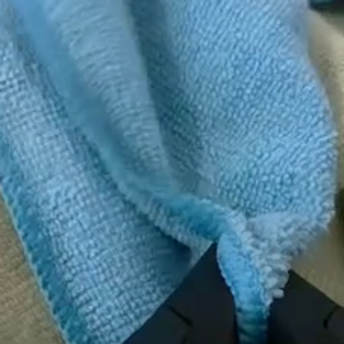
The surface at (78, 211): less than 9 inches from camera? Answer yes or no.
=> Yes
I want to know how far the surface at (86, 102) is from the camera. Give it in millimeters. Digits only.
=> 115
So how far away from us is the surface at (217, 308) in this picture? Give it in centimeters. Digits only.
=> 7.2
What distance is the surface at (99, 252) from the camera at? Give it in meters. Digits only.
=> 0.110
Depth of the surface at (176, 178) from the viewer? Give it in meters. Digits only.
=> 0.118
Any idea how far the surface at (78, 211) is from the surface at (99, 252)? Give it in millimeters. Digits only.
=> 11
